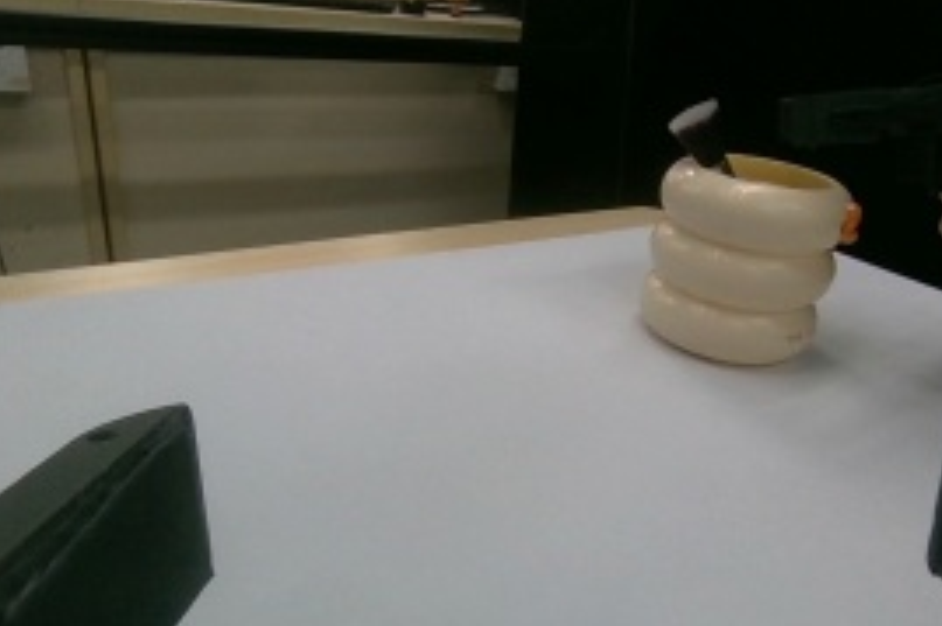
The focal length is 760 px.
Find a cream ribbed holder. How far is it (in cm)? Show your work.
Location: (744, 236)
Edge pixels: (654, 242), (833, 277)
Size in pixels = sqrt((833 - 654)**2 + (277 - 242)**2) = 182 px
Actual size ~ 9.6 cm
Distance = focal length * actual size / size in pixels = 760 * 9.6 / 182 = 40.1 cm
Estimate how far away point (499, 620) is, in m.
0.24
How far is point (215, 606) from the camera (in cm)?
23.0
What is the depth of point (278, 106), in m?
1.54
